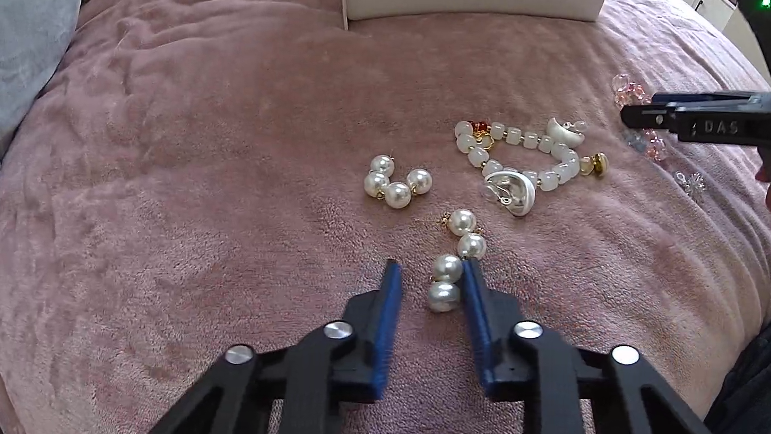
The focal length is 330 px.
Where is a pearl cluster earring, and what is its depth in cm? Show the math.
Pixel: (398, 194)
Edges: (368, 173), (423, 194)
Size in the image = √((423 − 368)² + (194 − 173)²) = 59 px
Real size ≈ 2.7 cm
Depth = focal length × real size / size in the image = 330 × 2.7 / 59 = 15.1 cm
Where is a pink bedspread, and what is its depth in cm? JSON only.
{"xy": [185, 206], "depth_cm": 13.0}
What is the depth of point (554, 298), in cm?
11.7
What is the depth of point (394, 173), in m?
0.158
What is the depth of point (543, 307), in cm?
11.5
